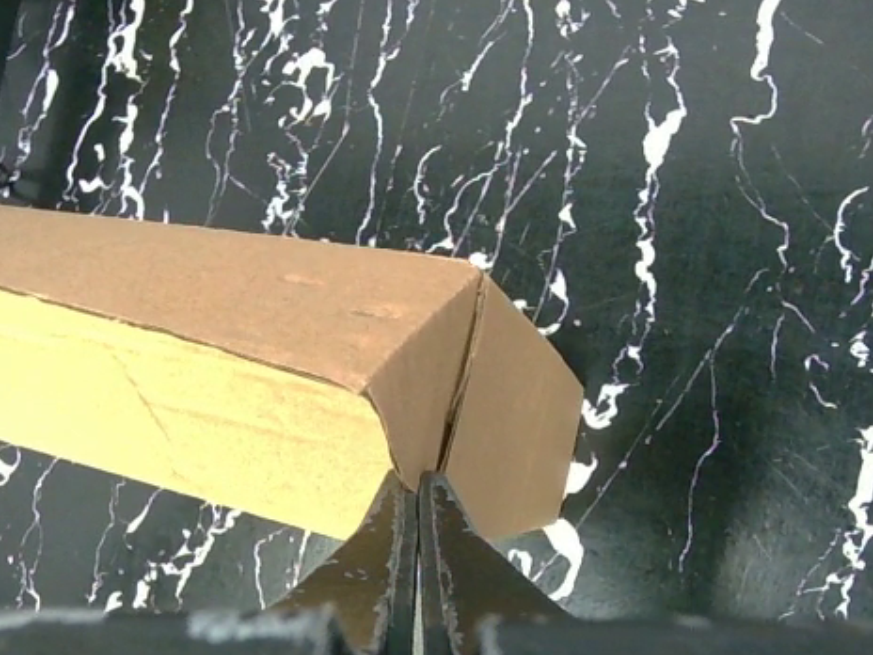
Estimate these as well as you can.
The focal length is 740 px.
Would you say the box seen at column 136, row 356 is left or right of the gripper?
Answer:
Left
What is the distance between the camera and the box seen at column 136, row 356?
Answer:
166 mm
